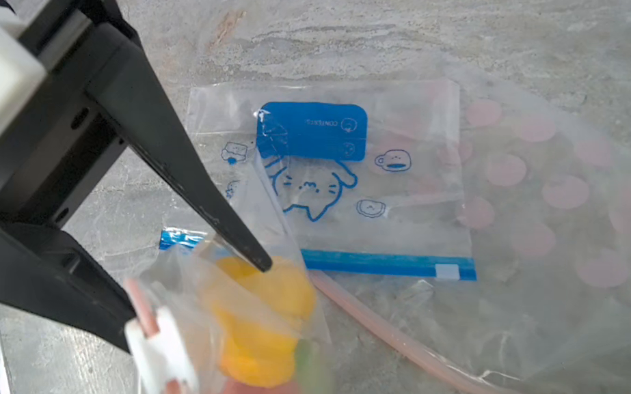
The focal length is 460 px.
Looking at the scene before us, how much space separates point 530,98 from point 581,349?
0.589ft

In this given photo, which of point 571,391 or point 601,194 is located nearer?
point 571,391

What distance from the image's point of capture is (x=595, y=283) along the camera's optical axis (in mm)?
380

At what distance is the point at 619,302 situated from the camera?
37.6cm

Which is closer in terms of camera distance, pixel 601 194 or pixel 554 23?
pixel 601 194

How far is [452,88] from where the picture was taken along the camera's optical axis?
432 millimetres

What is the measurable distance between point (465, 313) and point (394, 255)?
0.058 metres

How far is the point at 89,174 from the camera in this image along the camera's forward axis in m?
0.165

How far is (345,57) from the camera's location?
45.4 centimetres

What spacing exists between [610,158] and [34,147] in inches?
15.60

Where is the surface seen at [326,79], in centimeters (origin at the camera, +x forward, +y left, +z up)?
(44.5, -0.5, 10.2)

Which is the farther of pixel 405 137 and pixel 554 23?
pixel 554 23

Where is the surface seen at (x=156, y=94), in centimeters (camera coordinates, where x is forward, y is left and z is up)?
(13.1, 4.8, 2.9)

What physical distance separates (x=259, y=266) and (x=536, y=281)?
26.5cm

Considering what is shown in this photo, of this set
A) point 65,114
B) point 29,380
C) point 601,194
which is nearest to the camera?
point 65,114

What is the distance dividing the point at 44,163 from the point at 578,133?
0.393 meters

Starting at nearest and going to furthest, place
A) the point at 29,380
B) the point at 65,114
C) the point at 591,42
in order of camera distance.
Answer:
the point at 65,114 → the point at 29,380 → the point at 591,42

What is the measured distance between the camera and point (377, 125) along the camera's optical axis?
0.417 metres

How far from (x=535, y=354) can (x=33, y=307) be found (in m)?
0.332

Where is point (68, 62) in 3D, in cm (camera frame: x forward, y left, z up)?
(12.2, 7.2, 3.7)

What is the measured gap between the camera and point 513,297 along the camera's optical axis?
1.226ft

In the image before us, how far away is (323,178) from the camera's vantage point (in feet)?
1.334

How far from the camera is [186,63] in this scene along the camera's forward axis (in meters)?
0.453
